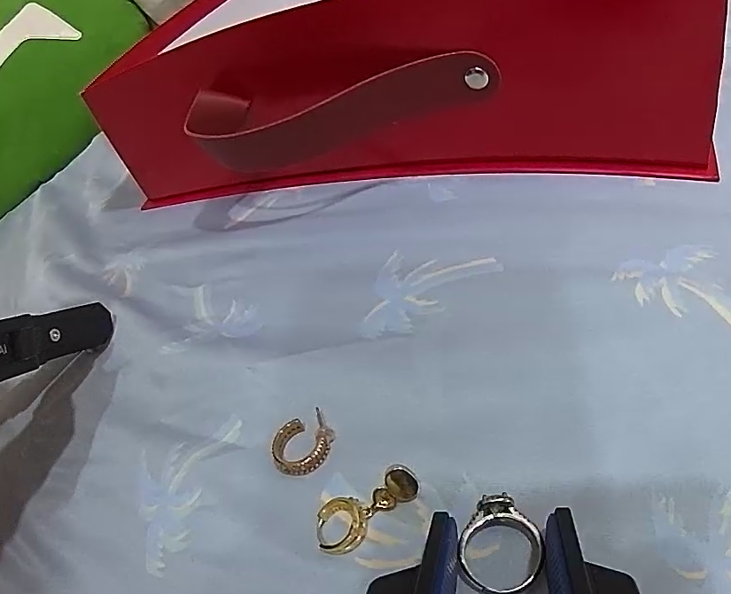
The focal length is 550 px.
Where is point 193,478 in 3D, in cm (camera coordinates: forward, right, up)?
(16.3, -5.7, -5.4)

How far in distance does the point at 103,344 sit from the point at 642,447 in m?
0.223

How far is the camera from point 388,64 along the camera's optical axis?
0.216 meters

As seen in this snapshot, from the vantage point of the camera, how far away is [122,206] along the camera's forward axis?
355 millimetres

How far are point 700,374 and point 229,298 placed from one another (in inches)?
7.06

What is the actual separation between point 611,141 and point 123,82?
0.810ft

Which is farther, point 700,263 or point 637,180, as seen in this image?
point 637,180

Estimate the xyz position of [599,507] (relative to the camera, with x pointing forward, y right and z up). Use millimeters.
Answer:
(115, 55, -50)

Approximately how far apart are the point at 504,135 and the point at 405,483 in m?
0.155

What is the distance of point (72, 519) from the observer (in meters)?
0.169

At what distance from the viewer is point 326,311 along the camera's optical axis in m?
0.199

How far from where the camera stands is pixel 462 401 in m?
0.152

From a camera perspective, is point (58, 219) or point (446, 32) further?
point (58, 219)

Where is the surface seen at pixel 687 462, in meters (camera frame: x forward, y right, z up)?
(0.115, 0.079, -0.040)

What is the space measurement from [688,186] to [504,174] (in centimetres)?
8.0

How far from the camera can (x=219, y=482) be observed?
15.8 centimetres

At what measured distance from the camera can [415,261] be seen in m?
0.205

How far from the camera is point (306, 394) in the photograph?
173 mm

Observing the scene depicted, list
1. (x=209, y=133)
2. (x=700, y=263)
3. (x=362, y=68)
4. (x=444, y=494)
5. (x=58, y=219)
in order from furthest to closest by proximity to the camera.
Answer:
(x=58, y=219)
(x=209, y=133)
(x=362, y=68)
(x=700, y=263)
(x=444, y=494)

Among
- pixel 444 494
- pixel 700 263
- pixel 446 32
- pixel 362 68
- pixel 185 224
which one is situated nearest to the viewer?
pixel 444 494

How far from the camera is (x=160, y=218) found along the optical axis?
12.43 inches

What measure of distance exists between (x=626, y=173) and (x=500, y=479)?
0.148 m
